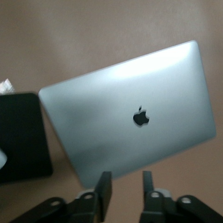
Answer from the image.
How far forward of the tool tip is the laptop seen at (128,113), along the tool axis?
18 centimetres ahead.
